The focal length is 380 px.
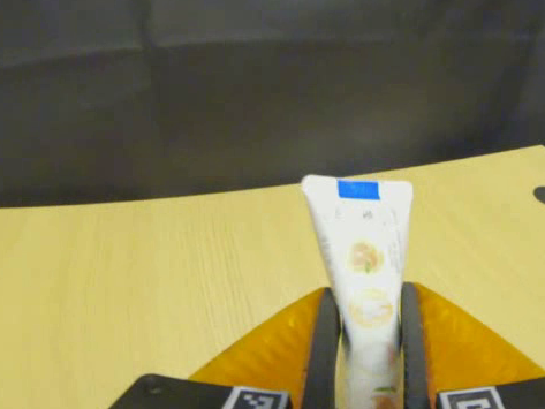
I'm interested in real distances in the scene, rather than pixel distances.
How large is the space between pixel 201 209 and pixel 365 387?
1.153 ft

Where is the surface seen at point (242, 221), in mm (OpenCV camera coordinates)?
(-35, 23, 418)

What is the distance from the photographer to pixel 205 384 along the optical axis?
0.278ft

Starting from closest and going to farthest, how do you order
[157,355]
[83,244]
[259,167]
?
[157,355] < [83,244] < [259,167]

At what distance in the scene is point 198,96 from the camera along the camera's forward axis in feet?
1.67

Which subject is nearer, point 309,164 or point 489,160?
point 489,160

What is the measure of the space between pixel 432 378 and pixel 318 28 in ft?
1.73

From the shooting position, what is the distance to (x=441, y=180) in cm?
46.0

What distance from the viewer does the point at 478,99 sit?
1.998 feet

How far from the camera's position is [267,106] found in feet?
1.77

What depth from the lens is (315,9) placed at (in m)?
0.46

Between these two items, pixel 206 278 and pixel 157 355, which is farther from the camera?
pixel 206 278

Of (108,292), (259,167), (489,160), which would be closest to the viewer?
(108,292)

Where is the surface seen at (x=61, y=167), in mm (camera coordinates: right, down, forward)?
(-350, -45, 526)

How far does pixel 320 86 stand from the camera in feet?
1.76

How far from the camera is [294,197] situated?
17.83 inches

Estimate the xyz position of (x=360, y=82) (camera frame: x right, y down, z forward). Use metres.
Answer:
(0.137, -0.222, 0.543)

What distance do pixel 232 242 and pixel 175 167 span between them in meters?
0.24

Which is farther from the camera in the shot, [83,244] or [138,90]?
[138,90]

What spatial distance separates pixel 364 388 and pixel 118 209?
0.39 meters

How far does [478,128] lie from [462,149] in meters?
0.06

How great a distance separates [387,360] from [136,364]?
0.789ft

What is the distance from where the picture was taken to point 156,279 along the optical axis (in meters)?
0.35
